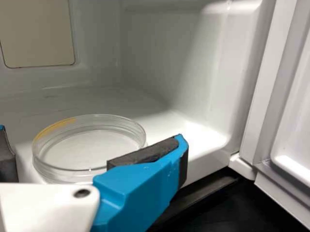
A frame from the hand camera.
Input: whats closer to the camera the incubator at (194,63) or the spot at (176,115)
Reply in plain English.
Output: Between the incubator at (194,63) and the spot at (176,115), the one closer to the camera is the incubator at (194,63).
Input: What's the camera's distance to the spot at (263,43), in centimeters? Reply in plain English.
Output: The z-distance from the camera to the spot at (263,43) is 18.8 cm.
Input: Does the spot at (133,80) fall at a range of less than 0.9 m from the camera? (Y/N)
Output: Y
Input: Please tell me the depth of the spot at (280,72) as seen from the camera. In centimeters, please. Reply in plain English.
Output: The camera sees the spot at (280,72) at a depth of 17.7 cm.
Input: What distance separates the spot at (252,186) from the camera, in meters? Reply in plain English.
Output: The camera is separated from the spot at (252,186) by 0.243 m.
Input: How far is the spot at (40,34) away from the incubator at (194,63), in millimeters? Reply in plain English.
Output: The 3D distance between the spot at (40,34) and the incubator at (194,63) comes to 241 mm.
